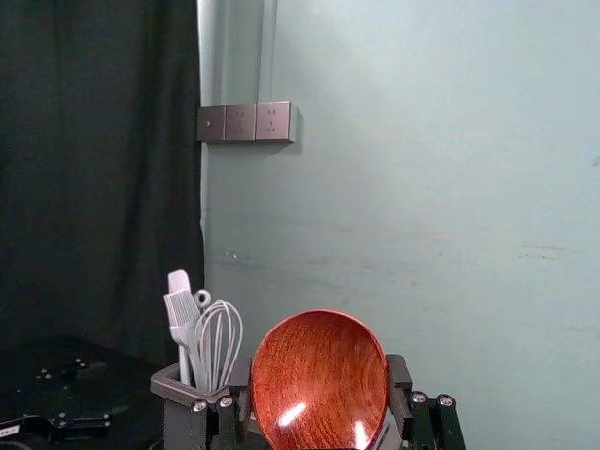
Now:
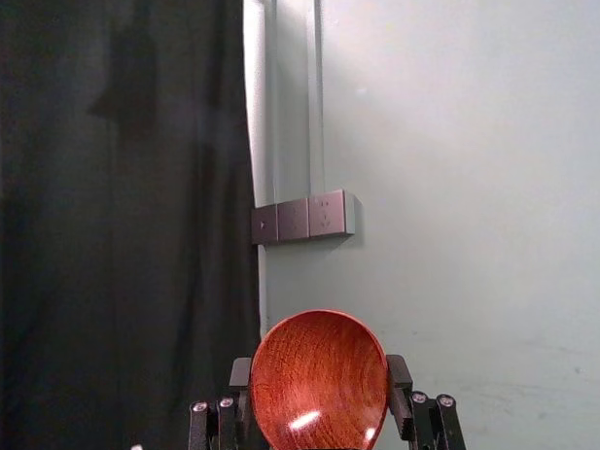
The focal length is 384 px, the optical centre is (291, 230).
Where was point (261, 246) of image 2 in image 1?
[204, 143]
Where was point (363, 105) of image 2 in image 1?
[315, 24]
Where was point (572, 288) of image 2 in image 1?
[449, 198]
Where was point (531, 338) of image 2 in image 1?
[416, 232]
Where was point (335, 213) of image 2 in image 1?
[281, 121]
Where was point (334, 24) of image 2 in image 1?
out of view
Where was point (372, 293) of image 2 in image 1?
[304, 192]
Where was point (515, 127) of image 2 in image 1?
[435, 71]
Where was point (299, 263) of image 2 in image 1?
[240, 163]
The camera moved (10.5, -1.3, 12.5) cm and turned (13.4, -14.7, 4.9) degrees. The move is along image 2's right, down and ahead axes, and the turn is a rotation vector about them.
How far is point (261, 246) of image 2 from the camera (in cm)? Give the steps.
Match in image 1: (204, 143)
Lens distortion: small
Without the rotation = (204, 143) rotated by (-13.4, 14.7, -4.9) degrees = (302, 239)
Shift in x = 302 − 261 = 41 px
Pixels from centre = 302 − 291 = 11 px
Depth = (focal length × move right − pixels from centre × move ahead) ÷ shift = (384 × 10.5 − 11 × 12.5) ÷ 41 = (4032 − 137.5) ÷ 41 = 3894.5 ÷ 41 = 95.0 cm
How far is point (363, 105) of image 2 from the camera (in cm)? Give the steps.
Match in image 1: (315, 24)
Lens distortion: small
Without the rotation = (315, 24) rotated by (-13.4, 14.7, -4.9) degrees = (397, 117)
Shift in x = 397 − 363 = 34 px
Pixels from centre = 397 − 291 = 106 px
Depth = (focal length × move right − pixels from centre × move ahead) ÷ shift = (384 × 10.5 − 106 × 12.5) ÷ 34 = (4032 − 1325) ÷ 34 = 2707 ÷ 34 = 79.6 cm
